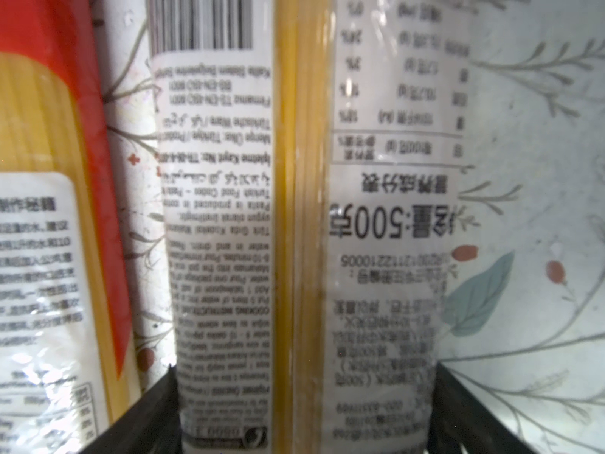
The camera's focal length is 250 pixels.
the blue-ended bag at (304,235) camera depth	6.5 cm
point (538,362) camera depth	9.0 cm
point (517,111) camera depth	7.7 cm
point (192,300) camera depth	6.7 cm
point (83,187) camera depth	8.2 cm
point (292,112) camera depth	6.2 cm
